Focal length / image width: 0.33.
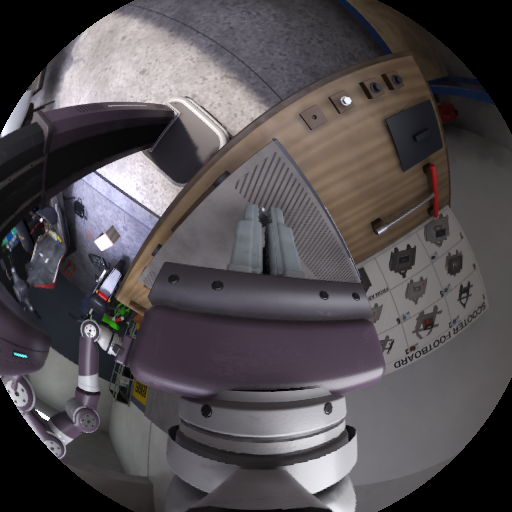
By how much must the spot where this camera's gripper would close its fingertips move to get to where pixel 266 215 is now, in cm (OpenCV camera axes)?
(0.4, -0.3, -0.2)

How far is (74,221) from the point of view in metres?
1.16

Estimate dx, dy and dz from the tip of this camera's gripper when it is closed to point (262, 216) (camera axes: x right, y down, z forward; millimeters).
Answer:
(1, -1, -8)

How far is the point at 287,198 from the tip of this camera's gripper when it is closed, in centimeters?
5.1

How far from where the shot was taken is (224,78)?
1.898 ft

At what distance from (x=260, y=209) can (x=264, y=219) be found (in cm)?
2.0

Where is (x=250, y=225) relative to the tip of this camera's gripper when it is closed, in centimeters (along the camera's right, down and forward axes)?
(-0.9, 1.2, -3.8)

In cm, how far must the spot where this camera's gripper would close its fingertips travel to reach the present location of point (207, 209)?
7.6

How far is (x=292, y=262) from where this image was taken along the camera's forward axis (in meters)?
0.09

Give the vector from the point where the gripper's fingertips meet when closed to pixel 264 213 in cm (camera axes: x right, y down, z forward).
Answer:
(0.2, -0.5, -0.3)

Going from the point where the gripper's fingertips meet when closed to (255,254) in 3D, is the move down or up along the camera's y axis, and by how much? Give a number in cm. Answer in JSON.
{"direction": "down", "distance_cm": 3.2}

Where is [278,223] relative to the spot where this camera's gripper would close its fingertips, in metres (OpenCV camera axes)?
(0.011, 0.009, -0.029)

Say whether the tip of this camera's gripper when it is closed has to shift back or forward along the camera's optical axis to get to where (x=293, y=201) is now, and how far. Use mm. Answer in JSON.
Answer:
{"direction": "forward", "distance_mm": 31}

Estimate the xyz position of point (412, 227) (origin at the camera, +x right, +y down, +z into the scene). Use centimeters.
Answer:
(38.2, -7.0, 28.9)

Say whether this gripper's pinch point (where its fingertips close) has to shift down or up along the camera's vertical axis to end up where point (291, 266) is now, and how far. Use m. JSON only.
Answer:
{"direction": "down", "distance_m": 0.038}

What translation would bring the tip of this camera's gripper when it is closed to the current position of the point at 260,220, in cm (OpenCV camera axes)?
(-0.1, 0.2, -0.6)

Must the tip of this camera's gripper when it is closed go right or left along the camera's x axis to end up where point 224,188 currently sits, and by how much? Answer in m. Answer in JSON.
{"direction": "left", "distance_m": 0.039}

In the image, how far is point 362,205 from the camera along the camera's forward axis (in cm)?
26.9
